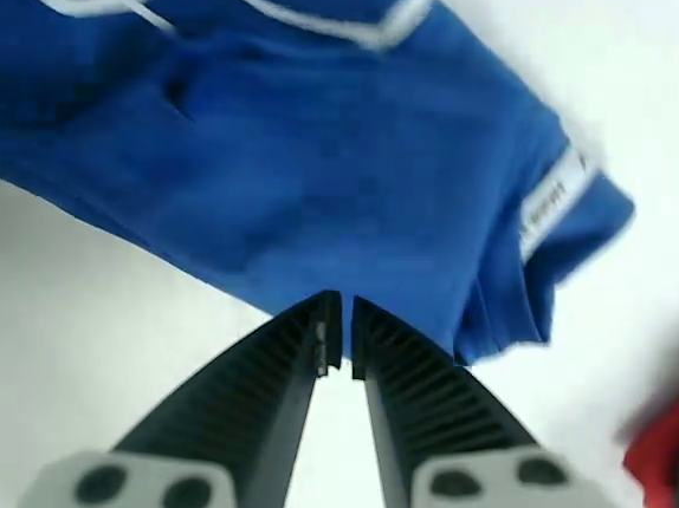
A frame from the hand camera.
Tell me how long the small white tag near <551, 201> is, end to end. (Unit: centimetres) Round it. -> 3 centimetres
